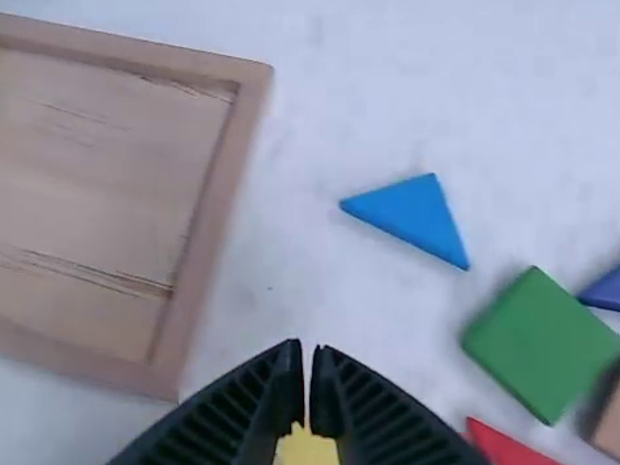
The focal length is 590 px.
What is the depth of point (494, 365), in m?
0.179
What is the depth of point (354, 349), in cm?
19.2
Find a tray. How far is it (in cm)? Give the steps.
Location: (77, 200)
Edges: (20, 361), (114, 35)
Span in pixels = sqrt((114 - 20)^2 + (361 - 35)^2) = 339 px
True span ≈ 12.1 cm
Distance = focal length * true span / span in pixels = 590 * 12.1 / 339 = 21.1 cm
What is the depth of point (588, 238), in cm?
19.6
